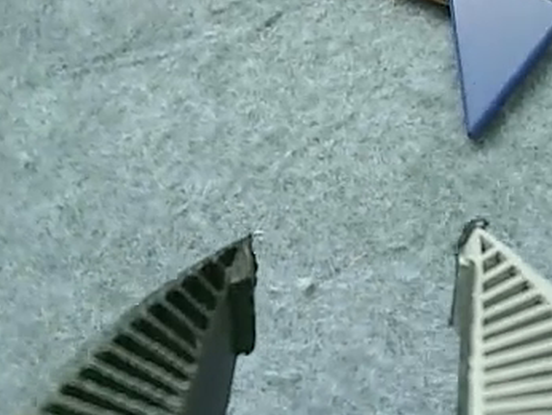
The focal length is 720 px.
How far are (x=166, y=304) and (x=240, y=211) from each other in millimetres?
138

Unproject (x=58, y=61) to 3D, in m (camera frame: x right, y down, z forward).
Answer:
(-0.086, -0.058, 0.285)

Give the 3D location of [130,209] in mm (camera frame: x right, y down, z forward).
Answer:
(-53, 1, 263)

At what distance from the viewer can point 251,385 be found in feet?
0.774

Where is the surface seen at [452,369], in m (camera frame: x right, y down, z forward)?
(0.050, 0.046, 0.209)

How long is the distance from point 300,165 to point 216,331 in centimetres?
13.4

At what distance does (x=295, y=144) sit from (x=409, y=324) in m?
0.069

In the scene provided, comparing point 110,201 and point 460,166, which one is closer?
point 460,166

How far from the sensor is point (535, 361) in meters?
0.093

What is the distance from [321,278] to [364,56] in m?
0.074

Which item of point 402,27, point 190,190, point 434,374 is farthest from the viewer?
point 190,190

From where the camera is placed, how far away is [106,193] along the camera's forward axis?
0.879ft

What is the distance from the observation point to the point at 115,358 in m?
0.098

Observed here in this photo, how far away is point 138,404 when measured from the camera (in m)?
0.091

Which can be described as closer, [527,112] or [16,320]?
[527,112]

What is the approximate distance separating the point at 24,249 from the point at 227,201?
0.085m

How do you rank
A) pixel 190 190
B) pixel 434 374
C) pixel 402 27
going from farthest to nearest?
pixel 190 190 > pixel 402 27 > pixel 434 374

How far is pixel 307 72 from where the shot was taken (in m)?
0.244

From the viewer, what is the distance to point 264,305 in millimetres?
238

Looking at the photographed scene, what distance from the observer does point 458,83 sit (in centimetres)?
22.3

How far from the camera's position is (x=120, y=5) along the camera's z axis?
0.907 feet

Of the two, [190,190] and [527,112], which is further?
[190,190]

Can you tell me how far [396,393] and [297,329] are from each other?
37 mm
